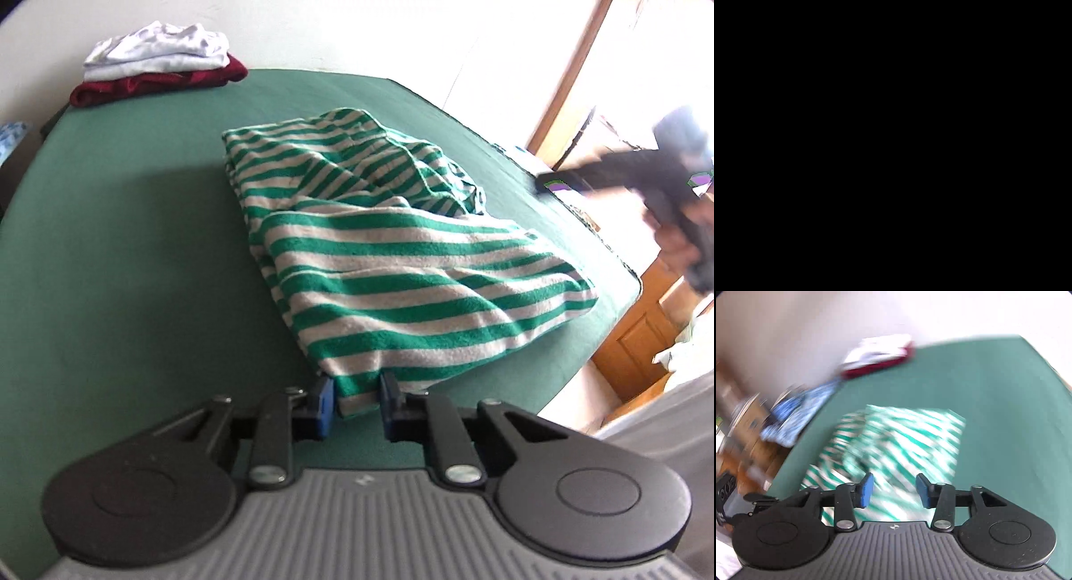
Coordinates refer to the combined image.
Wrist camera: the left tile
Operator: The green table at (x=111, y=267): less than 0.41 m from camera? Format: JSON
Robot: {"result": true}
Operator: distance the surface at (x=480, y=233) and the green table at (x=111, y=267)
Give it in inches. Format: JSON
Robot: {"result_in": 10}
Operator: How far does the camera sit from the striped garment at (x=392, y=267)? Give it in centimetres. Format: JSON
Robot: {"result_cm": 17}
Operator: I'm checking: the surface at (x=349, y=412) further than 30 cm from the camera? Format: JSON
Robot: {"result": false}
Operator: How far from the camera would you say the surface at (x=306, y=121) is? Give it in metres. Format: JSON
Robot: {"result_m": 0.28}
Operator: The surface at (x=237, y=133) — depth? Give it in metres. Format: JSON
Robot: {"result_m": 0.26}
